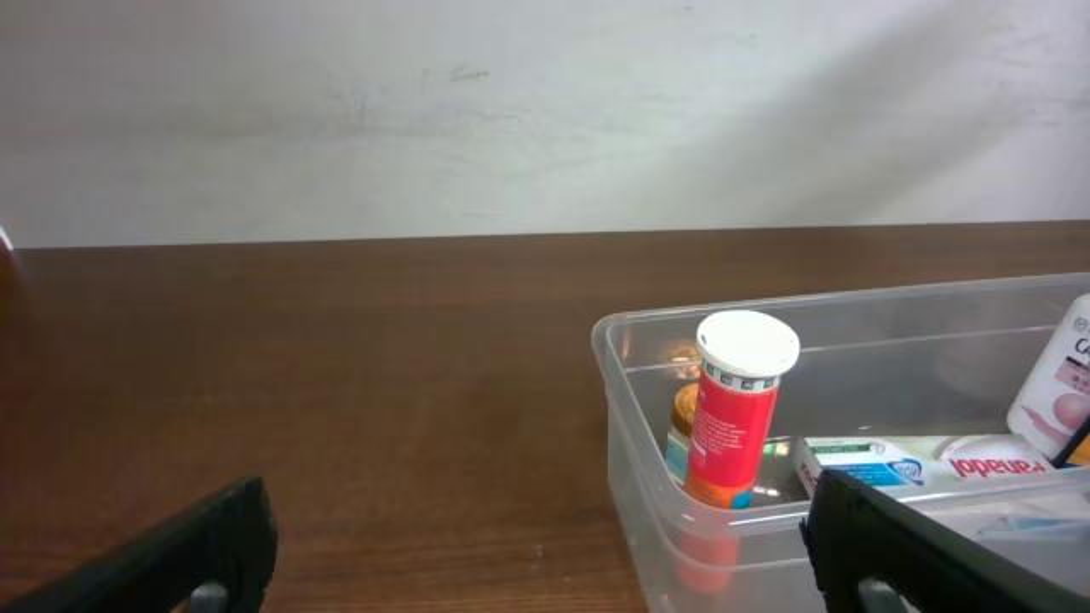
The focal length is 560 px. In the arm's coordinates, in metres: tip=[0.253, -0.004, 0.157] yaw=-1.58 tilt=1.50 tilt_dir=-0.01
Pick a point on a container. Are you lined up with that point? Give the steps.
Container: pixel (917, 358)
Going straight down, the gripper lands: below the picture
Offset right in the picture ≈ 0.218 m
Offset up in the picture ≈ 0.201 m
Picture right, in the arm's axes = (cos(yaw), sin(yaw)) = (cos(-1.58), sin(-1.58)) = (-0.009, -1.000)
Picture up, in the arm's axes = (-sin(yaw), cos(yaw)) = (1.000, -0.009)
Move = offset right * picture right + offset up * picture up = 0.218 * (-0.009, -1.000) + 0.201 * (1.000, -0.009) = (0.199, -0.220) m
New position = tip + move = (0.253, -0.004) + (0.199, -0.220) = (0.452, -0.224) m
Length of the move = sqrt(0.199^2 + (-0.220)^2) = 0.297 m
Lined up (within 0.02 m)? 0.297 >= 0.02, so no
